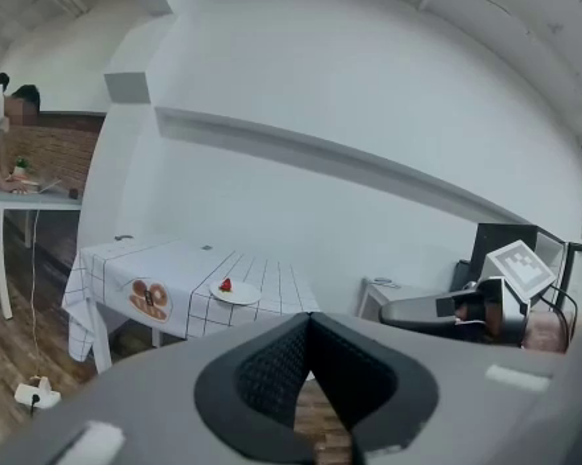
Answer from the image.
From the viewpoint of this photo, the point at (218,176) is 109.6cm away.
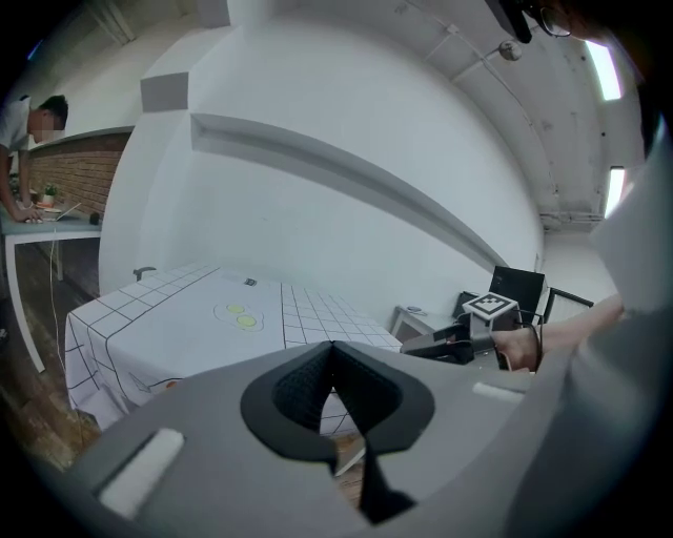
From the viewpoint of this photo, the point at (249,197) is 65.8cm away.
